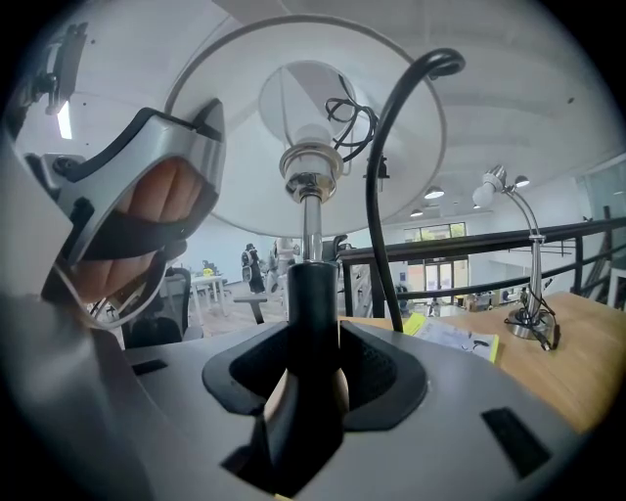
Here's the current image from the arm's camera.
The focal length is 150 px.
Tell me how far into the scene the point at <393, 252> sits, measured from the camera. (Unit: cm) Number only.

61.3

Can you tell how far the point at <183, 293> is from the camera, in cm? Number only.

68.5

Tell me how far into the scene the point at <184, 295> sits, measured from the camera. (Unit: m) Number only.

0.685

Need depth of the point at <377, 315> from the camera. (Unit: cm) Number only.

66.3

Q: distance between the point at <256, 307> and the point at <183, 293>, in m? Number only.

0.515

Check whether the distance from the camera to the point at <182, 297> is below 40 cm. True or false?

False.

